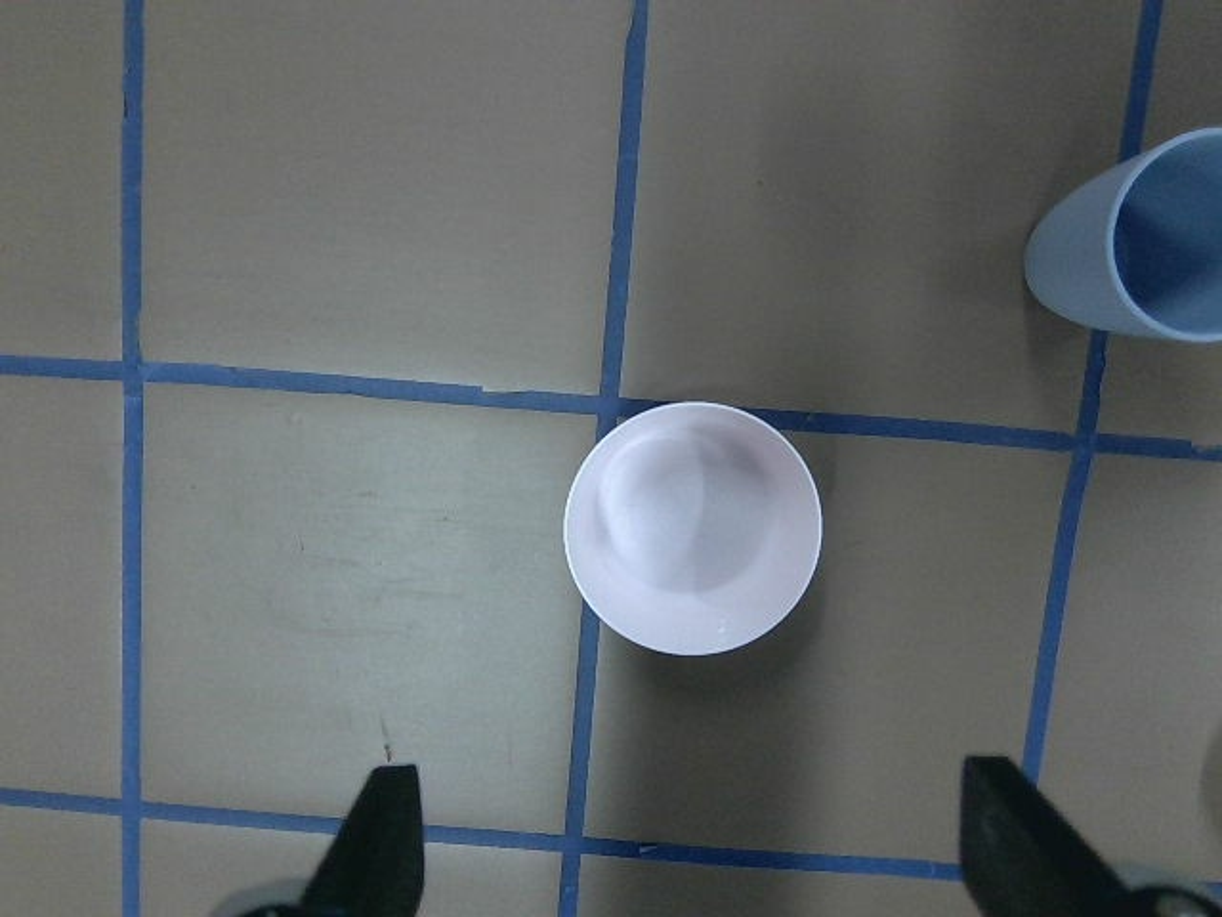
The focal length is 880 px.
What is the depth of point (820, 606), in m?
0.46
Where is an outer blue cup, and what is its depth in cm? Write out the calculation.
Position in the image: (1100, 281)
Opposite edges: (1123, 163), (1123, 333)
Apparent size = 333 − 163 = 170 px
Real size ≈ 6.6 cm
Depth = focal length × real size / apparent size = 880 × 6.6 / 170 = 34.2 cm
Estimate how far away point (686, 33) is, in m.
0.42
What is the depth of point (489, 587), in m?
0.46
